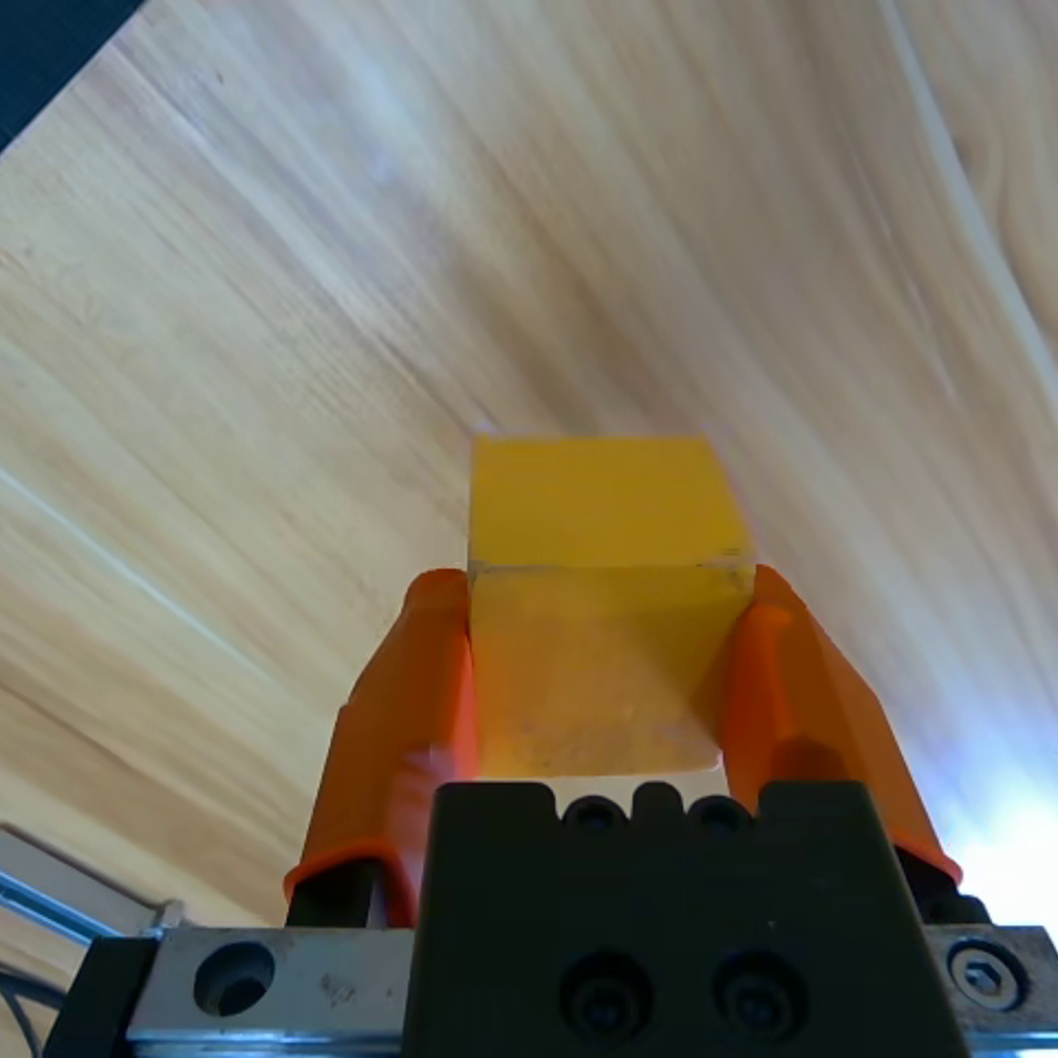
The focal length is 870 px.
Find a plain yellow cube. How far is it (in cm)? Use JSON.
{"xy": [605, 563], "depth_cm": 12.3}
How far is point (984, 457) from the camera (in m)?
0.220
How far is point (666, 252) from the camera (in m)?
0.187
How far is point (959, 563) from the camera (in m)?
0.240
